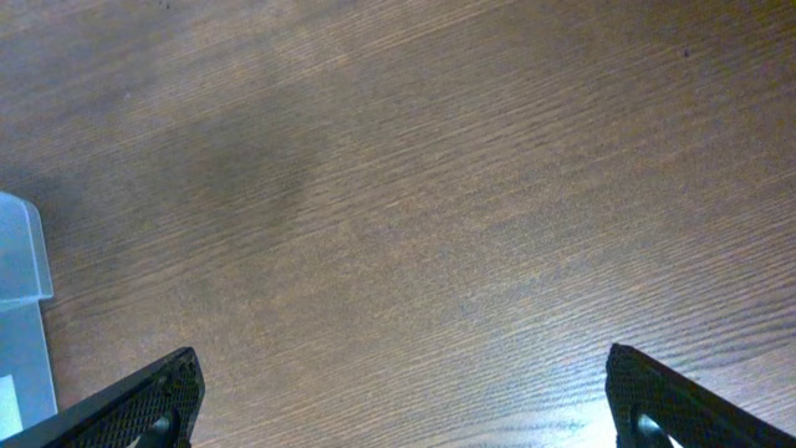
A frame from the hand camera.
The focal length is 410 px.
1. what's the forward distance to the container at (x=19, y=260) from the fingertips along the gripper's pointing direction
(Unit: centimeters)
15.3 cm.
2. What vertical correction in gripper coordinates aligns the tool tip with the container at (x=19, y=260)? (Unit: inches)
Move the gripper 2.3 in down.
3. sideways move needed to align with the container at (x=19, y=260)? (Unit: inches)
From here, 9.6 in left.
